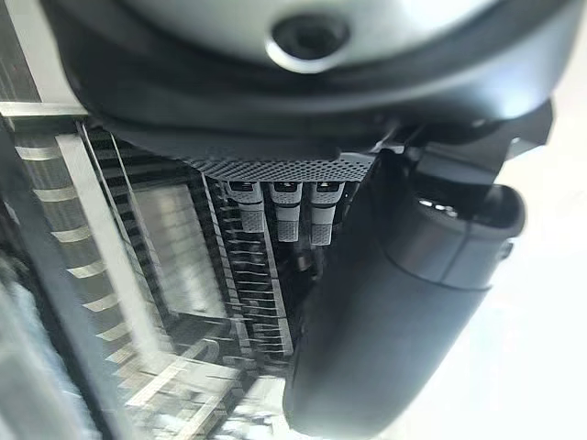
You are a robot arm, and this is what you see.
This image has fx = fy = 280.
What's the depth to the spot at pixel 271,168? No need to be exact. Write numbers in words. Four inches
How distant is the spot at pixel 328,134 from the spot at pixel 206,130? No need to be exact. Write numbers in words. One inch
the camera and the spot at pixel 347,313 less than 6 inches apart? Yes
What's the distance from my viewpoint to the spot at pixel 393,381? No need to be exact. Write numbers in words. Three inches
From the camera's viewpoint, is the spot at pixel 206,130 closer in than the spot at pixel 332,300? Yes
